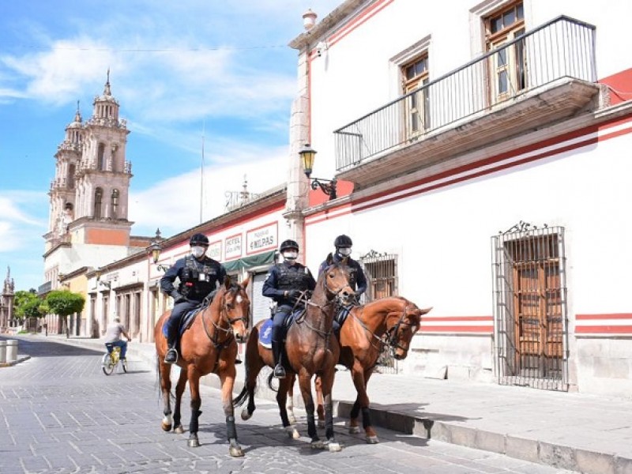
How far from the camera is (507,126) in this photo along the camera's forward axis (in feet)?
34.6

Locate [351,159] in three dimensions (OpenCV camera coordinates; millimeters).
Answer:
(842, -1823, 14555)

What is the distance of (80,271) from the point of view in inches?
2036

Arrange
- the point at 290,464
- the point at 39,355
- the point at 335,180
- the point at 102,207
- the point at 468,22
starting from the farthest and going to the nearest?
the point at 102,207 > the point at 39,355 > the point at 335,180 > the point at 468,22 > the point at 290,464

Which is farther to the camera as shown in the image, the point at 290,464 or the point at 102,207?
the point at 102,207

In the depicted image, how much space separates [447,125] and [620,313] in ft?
15.6

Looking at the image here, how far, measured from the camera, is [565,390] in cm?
943

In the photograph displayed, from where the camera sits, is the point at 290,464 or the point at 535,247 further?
the point at 535,247

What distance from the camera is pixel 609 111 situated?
909 cm

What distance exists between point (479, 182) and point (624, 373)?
4.16 metres

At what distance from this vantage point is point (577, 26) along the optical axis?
964 cm

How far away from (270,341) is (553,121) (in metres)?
5.97

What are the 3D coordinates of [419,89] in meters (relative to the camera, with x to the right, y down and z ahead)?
(1.97, -2.81, 11.87)

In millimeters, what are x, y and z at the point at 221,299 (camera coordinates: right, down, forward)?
(-1001, 666, 6590)

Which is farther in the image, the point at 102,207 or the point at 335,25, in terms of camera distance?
the point at 102,207

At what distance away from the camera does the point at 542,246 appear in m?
10.2

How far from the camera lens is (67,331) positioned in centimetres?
4766

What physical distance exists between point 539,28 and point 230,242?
15.2 meters

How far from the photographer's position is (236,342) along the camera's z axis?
6.58m

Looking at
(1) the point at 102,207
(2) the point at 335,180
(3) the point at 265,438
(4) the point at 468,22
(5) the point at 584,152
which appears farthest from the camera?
(1) the point at 102,207

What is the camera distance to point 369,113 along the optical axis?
14.1m

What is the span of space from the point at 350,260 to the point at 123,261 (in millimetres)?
33350

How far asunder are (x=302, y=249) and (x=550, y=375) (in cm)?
832
